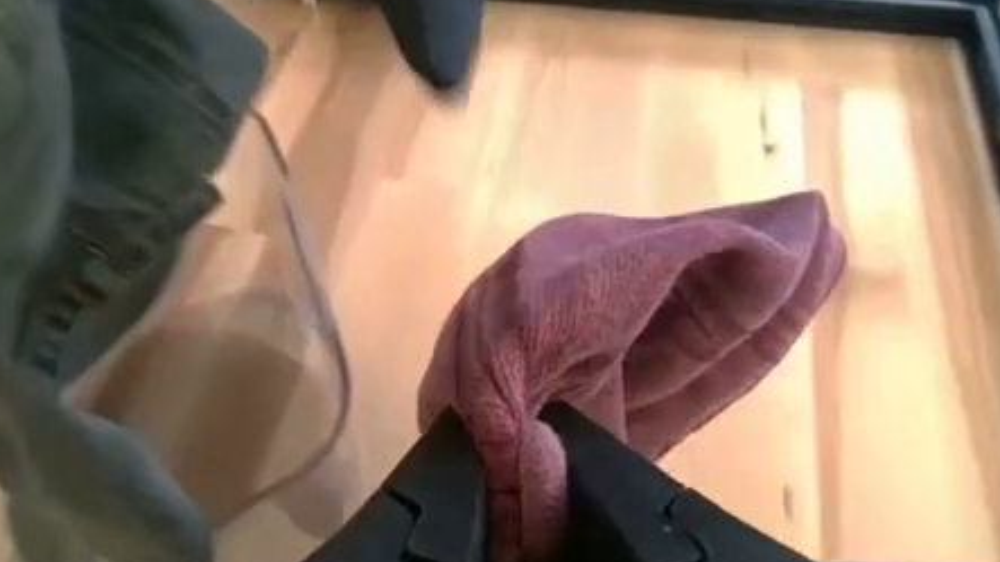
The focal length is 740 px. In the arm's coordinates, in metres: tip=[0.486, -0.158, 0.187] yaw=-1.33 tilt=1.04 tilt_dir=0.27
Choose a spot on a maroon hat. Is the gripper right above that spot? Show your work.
Maroon hat: pixel (506, 400)
Spot straight below the gripper: (514, 426)
Offset right in the picture ≈ -0.002 m
Offset up in the picture ≈ -0.007 m, ignoring height (the point only appears above the landing spot because of the viewpoint)
Picture right, in the arm's axes = (cos(yaw), sin(yaw)) = (cos(-1.33), sin(-1.33)) = (0.238, -0.971)
Picture up, in the arm's axes = (-sin(yaw), cos(yaw)) = (0.971, 0.238)
Move = offset right × picture right + offset up × picture up = -0.002 × (0.238, -0.971) + (-0.007) × (0.971, 0.238) = (-0.007, 0.000) m
Goal = tip + move = (0.486, -0.158) + (-0.007, 0.000) = (0.479, -0.158) m
Length of the move = √((-0.007)² + 0.000²) = 0.007 m
Lined up (within 0.02 m)? 0.007 < 0.02, so yes
